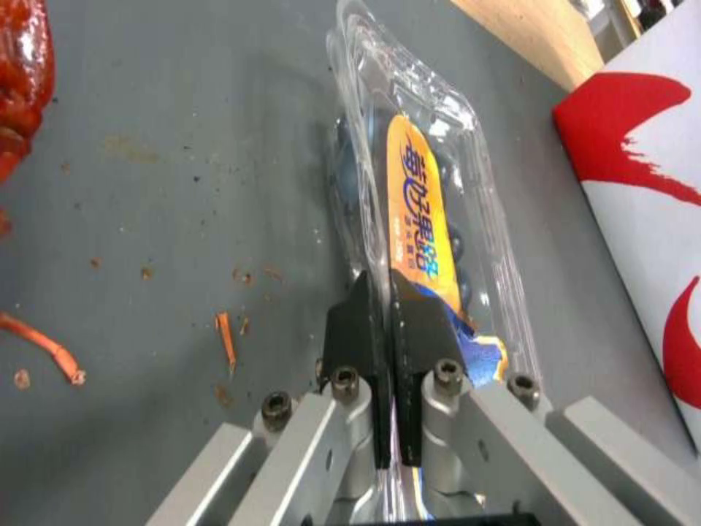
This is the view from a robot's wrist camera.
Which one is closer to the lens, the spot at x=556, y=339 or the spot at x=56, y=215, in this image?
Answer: The spot at x=56, y=215
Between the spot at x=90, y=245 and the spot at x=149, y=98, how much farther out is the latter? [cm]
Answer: 2.4 centimeters
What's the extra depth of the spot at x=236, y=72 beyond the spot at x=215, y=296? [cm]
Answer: 3.4 centimeters
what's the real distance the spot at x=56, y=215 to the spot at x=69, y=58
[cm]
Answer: 4.6 centimeters
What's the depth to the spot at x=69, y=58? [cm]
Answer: 12.0 centimeters
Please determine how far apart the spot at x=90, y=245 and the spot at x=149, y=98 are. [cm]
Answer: 4.9 centimeters
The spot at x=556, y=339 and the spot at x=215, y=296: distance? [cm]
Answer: 23.3 centimeters
